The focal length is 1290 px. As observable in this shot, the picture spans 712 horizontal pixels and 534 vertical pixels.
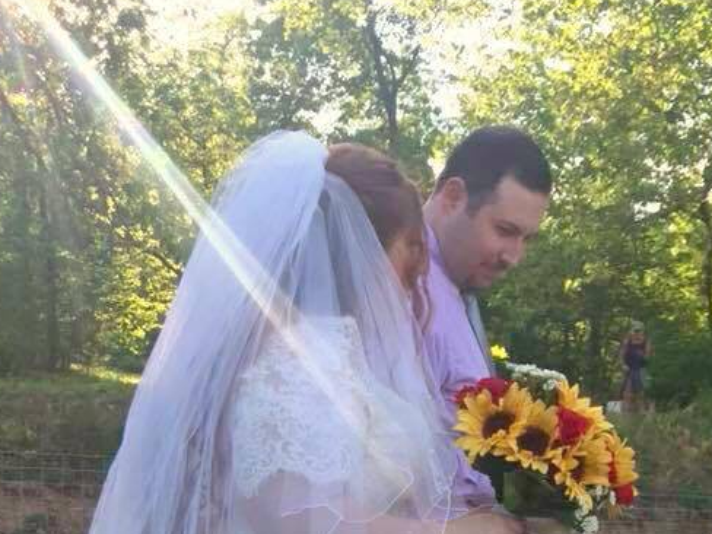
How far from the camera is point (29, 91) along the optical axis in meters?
11.0

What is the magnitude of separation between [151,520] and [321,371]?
394 mm

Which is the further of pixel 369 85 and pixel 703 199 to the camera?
pixel 369 85

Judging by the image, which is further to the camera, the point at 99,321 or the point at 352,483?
the point at 99,321

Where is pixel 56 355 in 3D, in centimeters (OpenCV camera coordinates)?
(-501, 148, 2169)

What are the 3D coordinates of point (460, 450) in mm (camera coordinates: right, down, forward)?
(184, 323, 2273)

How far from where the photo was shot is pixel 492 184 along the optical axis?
2710 mm

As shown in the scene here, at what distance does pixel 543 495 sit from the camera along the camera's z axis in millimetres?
2180

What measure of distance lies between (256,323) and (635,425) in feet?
34.2

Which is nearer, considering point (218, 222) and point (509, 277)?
point (218, 222)

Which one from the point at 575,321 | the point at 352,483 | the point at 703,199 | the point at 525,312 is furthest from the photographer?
the point at 575,321

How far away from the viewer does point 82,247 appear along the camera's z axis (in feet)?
44.4

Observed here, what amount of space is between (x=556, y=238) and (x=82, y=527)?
247 inches

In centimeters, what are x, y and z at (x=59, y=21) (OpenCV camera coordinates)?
(-248, -205, 1081)

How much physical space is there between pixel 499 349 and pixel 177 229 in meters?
9.94

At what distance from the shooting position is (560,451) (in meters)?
2.18

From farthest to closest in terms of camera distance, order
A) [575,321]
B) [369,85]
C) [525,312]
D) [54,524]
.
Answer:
[369,85]
[575,321]
[525,312]
[54,524]

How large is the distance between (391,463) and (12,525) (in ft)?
30.0

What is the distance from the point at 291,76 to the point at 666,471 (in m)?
17.5

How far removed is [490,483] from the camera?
2.40 m

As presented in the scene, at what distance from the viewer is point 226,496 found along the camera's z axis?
199cm

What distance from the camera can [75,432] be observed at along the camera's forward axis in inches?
463

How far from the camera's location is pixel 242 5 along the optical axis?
2938 centimetres
